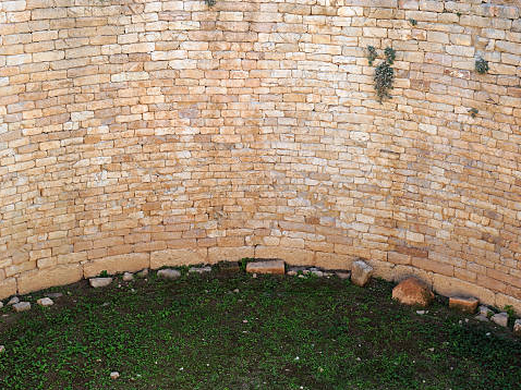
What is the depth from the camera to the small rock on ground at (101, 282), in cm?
1319.5
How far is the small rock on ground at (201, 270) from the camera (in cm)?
1356.2
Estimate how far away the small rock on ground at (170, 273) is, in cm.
1342.2
